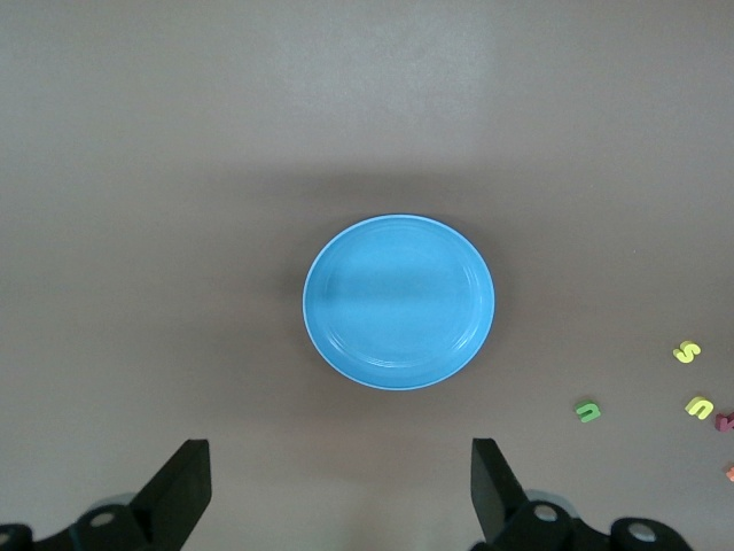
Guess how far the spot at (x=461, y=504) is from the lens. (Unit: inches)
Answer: 22.8 inches or so.
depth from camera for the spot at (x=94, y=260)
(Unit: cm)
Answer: About 46.9 centimeters from the camera.
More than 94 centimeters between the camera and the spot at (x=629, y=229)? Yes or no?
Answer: no
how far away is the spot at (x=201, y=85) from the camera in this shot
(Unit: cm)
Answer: Looks like 40.9 centimeters.
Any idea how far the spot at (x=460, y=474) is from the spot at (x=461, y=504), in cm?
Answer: Looks like 5.0 centimeters.
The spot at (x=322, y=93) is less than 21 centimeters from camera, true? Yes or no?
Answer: no
